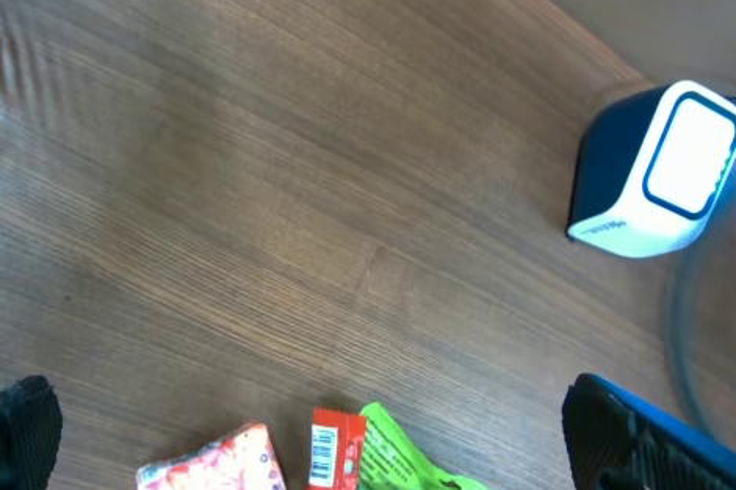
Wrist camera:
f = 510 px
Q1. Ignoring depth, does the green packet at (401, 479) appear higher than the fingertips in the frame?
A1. No.

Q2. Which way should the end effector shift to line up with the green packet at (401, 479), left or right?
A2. Right.

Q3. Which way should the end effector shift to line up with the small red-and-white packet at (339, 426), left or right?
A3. Right.

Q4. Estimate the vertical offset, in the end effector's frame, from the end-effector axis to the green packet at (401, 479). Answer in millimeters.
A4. Down 215 mm.

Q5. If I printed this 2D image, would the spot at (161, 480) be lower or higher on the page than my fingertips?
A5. Lower.

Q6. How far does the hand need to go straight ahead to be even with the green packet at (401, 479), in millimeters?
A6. 146 mm.

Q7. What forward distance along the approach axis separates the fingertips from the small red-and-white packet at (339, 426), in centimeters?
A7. 15 cm.

